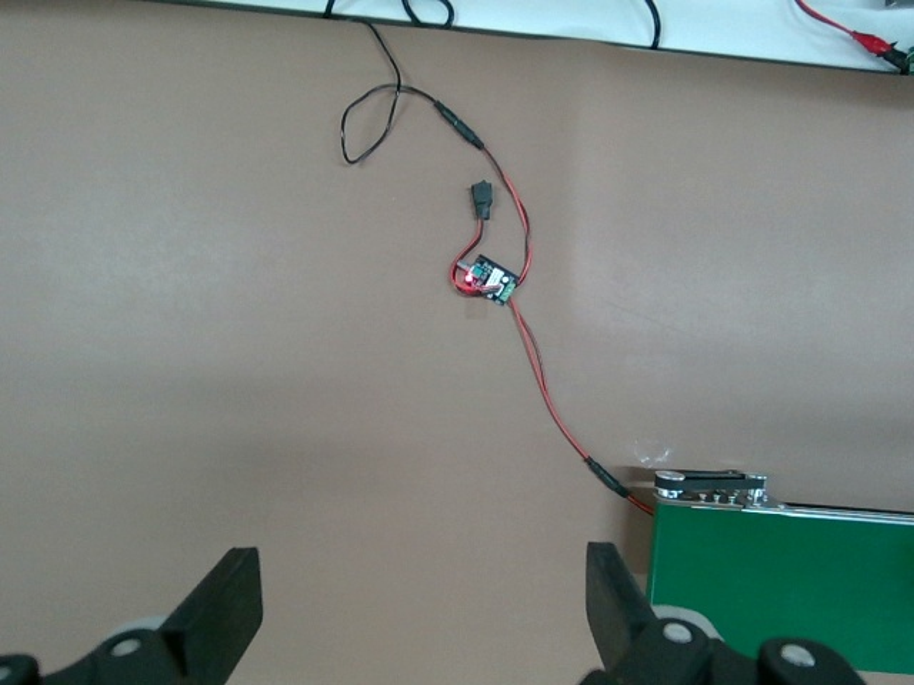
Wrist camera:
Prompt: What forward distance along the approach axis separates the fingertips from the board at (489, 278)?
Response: 420 millimeters.

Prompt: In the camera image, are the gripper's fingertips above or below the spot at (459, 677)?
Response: Above.

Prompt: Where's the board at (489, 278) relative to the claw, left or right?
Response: Right.

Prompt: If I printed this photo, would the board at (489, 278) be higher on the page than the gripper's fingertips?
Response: Yes.

